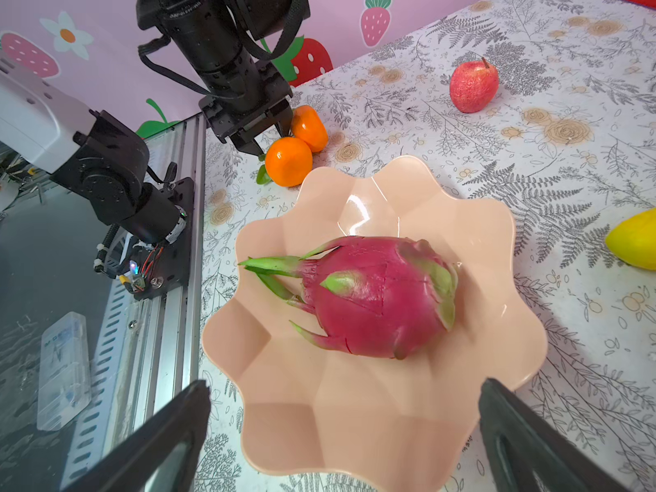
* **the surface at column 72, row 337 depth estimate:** 13.6 in
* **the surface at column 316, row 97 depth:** 19.8 in
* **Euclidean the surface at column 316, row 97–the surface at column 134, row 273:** 15.3 in
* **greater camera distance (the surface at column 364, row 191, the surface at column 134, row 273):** the surface at column 134, row 273
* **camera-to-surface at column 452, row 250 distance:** 9.3 in
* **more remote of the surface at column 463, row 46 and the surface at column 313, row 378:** the surface at column 463, row 46
